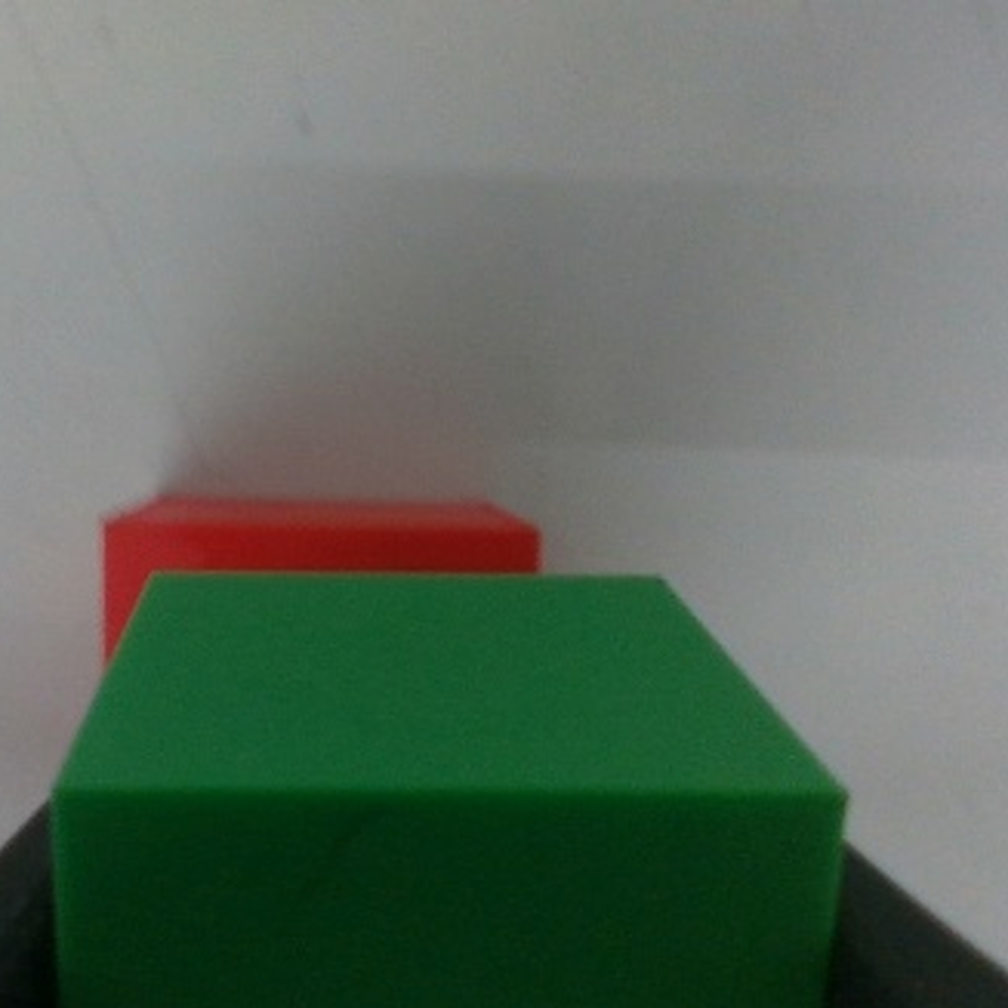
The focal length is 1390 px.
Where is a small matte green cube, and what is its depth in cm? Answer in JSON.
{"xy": [448, 812], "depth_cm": 9.5}
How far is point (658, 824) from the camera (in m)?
0.097
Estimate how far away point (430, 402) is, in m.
0.199
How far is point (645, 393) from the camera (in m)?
0.200
